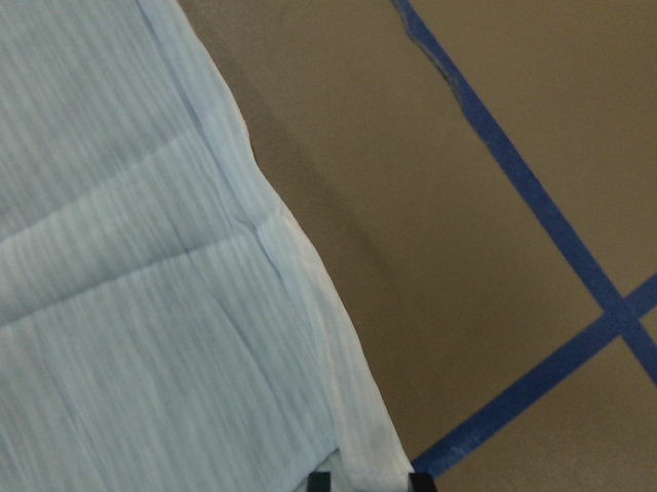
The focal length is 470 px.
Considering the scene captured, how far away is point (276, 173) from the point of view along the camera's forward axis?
0.184 m

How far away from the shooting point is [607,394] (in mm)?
180

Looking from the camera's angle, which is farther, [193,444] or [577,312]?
[577,312]

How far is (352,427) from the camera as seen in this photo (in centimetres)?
15.8

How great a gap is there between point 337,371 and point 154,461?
6.9 cm

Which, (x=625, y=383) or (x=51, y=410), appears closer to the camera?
(x=51, y=410)

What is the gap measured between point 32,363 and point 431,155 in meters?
0.165

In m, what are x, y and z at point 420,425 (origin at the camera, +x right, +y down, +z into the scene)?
(0.033, 0.066, 0.172)

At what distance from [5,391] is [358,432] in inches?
4.73

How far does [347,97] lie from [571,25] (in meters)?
0.106

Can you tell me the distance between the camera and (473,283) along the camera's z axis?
183 millimetres

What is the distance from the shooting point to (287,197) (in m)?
0.183

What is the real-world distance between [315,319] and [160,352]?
56 mm

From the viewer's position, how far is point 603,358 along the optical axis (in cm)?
18.2

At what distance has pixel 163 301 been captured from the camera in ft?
0.557

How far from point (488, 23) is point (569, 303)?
12.2cm

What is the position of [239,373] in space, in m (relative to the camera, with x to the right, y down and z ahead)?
(-0.032, 0.046, 0.168)

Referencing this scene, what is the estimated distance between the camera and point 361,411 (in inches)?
6.25

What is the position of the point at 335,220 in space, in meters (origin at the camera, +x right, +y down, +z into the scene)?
(0.002, -0.009, 0.183)

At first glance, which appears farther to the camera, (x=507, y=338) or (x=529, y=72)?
(x=529, y=72)

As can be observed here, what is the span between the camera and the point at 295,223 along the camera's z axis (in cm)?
17.6
